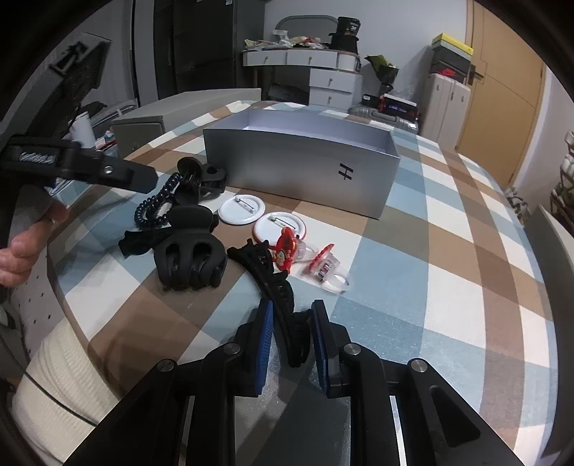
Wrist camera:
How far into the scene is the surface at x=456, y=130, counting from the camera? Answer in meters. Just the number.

1.044

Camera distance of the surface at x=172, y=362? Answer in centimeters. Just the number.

6.6

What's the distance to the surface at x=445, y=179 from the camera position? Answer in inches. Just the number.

11.2

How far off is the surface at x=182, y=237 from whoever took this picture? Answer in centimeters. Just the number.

12.7

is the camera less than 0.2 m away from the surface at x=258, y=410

Yes.

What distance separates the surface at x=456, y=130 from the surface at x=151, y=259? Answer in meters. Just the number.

1.741

